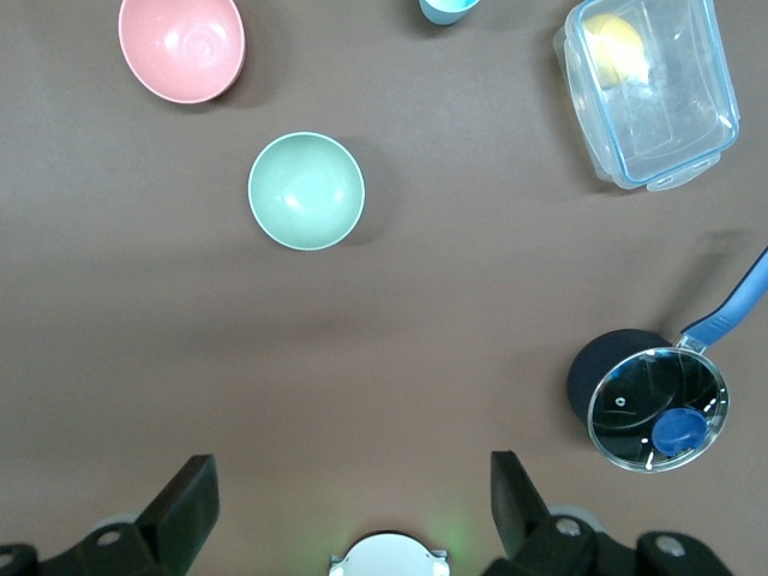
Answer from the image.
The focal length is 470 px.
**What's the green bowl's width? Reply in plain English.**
Close to 138 mm.

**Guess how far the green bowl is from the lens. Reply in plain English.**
Estimated at 582 mm.

